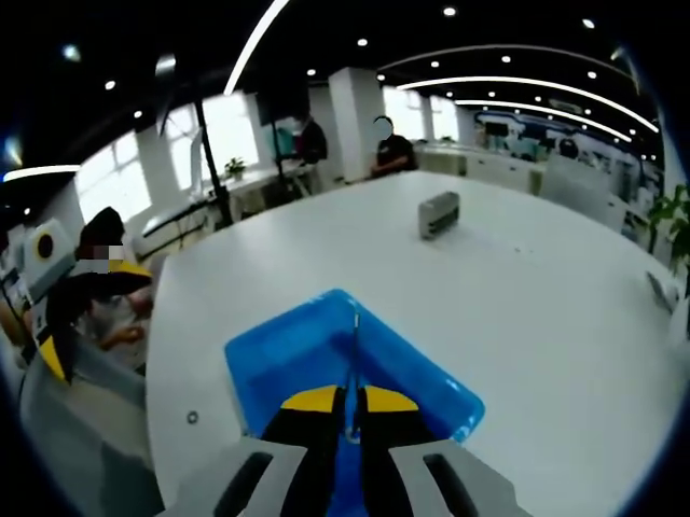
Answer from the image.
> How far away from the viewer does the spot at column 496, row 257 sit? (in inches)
Around 12.9 inches
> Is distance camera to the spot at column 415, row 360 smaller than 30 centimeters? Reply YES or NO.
YES
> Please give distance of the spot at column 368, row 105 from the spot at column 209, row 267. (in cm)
Around 390.2 centimeters
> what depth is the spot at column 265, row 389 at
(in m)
Around 0.185 meters
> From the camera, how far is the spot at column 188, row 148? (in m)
Around 2.742 meters
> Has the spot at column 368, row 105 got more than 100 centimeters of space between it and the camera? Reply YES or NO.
YES
